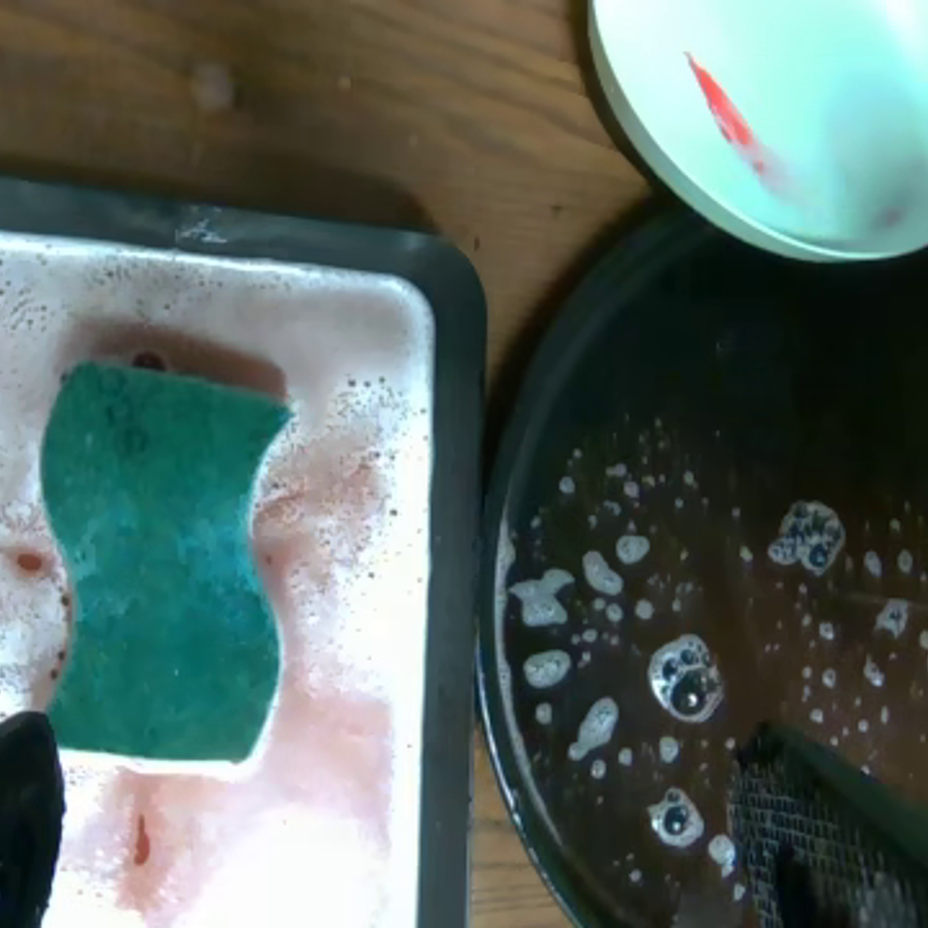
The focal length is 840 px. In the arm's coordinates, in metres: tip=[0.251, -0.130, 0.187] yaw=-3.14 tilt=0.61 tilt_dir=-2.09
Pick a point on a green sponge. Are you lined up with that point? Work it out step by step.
Green sponge: at (161, 436)
Going straight down, the gripper lands at: (211, 606)
Gap right in the image: about -0.016 m
Gap up in the image: about 0.051 m
Image right, in the arm's axes = (cos(yaw), sin(yaw)) = (cos(-3.14), sin(-3.14)) = (-1.000, -0.002)
Image up, in the arm's axes = (-sin(yaw), cos(yaw)) = (0.002, -1.000)
Move = gap right * image right + gap up * image up = -0.016 * (-1.000, -0.002) + 0.051 * (0.002, -1.000) = (0.016, -0.051) m
New position = tip + move = (0.251, -0.130) + (0.016, -0.051) = (0.267, -0.181) m
Length of the move = sqrt(0.016^2 + (-0.051)^2) = 0.053 m
Lined up (within 0.02 m)? 0.053 >= 0.02, so no
